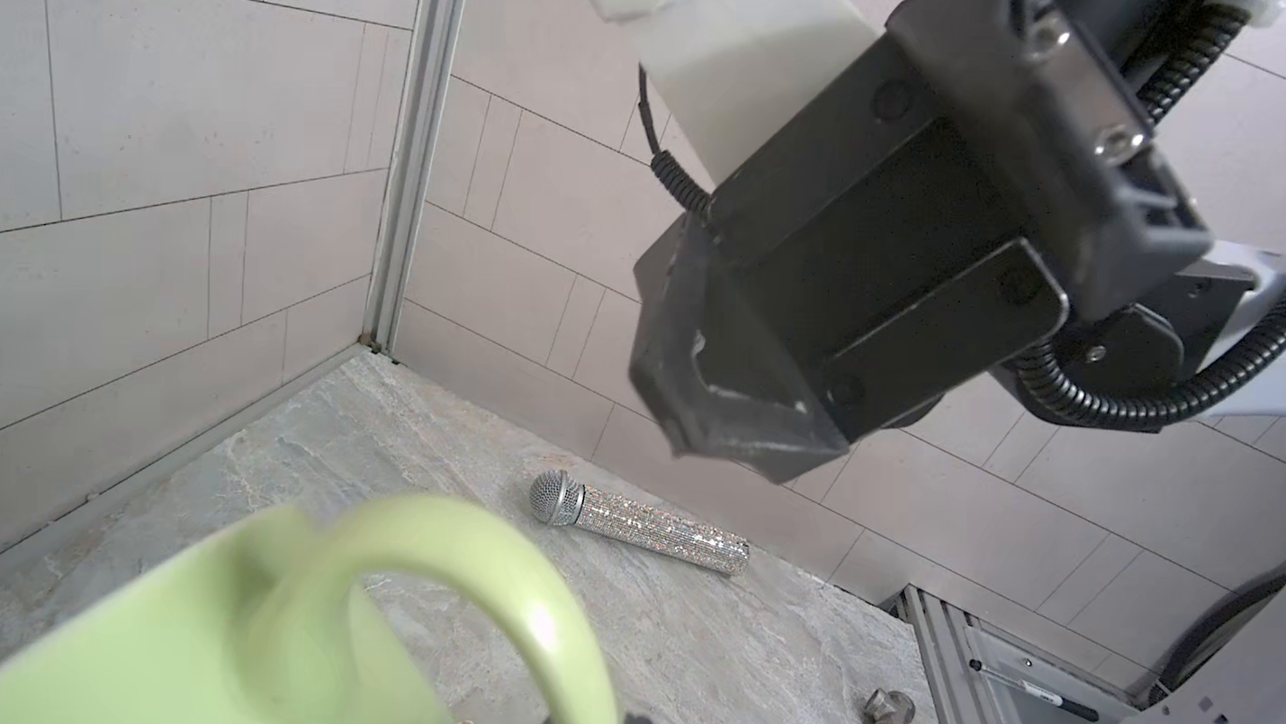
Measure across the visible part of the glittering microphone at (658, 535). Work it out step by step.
True size ≈ 23.1 cm
Opposite edges: (531, 488), (743, 567)
Size in pixels = √((743 − 531)² + (567 − 488)²) = 226 px
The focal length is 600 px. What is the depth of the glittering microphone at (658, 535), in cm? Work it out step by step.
Distance from the camera = focal length × true size / size in pixels = 600 × 23.1 / 226 = 61.3 cm
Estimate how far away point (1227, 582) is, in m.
0.639
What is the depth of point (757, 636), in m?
0.568
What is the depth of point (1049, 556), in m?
0.675
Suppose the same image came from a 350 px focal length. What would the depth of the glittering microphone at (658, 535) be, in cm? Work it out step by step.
Distance from the camera = focal length × true size / size in pixels = 350 × 23.1 / 226 = 35.8 cm
